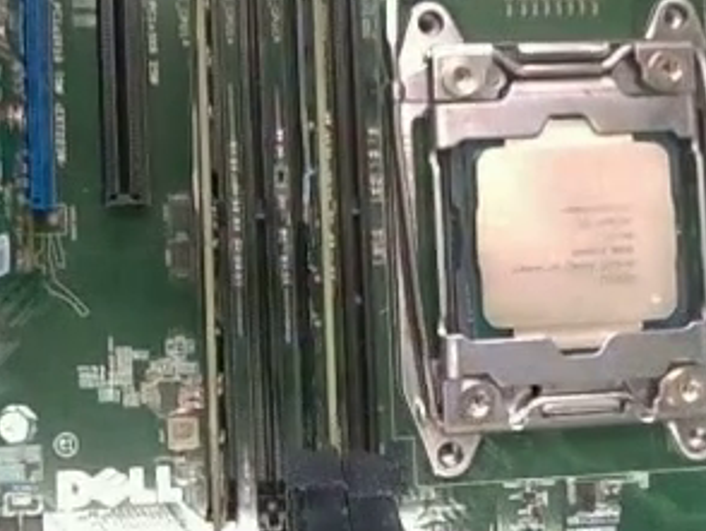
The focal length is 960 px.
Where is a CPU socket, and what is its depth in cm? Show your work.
Location: (575, 294)
Opposite edges: (558, 43), (581, 425)
Apparent size = sqrt((581 - 558)^2 + (425 - 43)^2) = 383 px
Real size ≈ 8.3 cm
Depth = focal length * real size / apparent size = 960 * 8.3 / 383 = 20.8 cm
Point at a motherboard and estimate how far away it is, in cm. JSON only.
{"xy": [126, 49], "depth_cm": 20.5}
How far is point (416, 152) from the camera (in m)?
0.207
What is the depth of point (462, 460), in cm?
20.7
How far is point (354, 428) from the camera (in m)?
0.204
